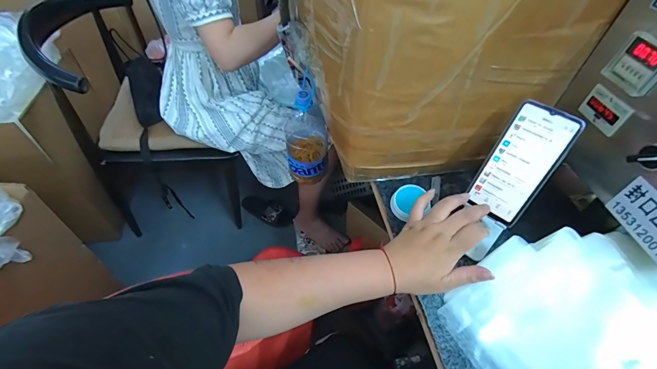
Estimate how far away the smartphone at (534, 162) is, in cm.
43.9
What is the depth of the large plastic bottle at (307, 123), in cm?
74.2
